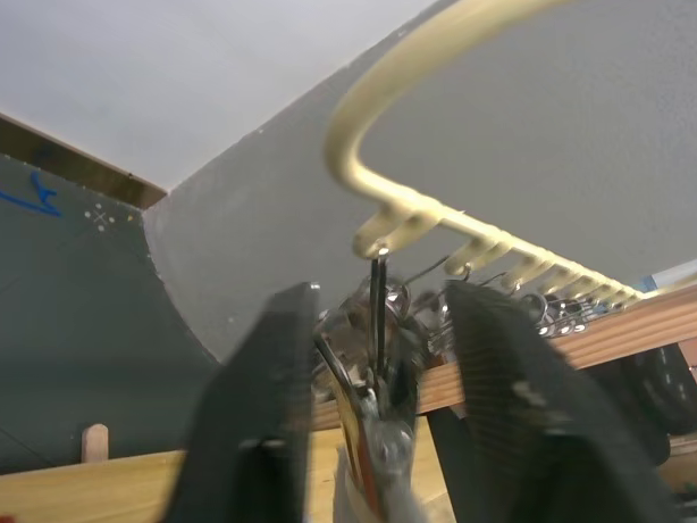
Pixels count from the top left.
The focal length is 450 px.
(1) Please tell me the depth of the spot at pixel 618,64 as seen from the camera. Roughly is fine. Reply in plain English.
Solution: Around 26 inches.
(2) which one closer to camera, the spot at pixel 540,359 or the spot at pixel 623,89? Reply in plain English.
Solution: The spot at pixel 540,359 is nearer the lens.
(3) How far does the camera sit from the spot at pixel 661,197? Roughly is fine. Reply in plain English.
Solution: Its depth is about 26 inches.
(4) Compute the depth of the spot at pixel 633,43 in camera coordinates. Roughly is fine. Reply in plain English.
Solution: 26 inches from the camera.
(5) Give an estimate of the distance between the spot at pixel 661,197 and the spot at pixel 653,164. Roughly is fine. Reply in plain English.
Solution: It comes to 2 inches.
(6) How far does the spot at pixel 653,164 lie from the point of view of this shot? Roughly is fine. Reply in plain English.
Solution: 26 inches.
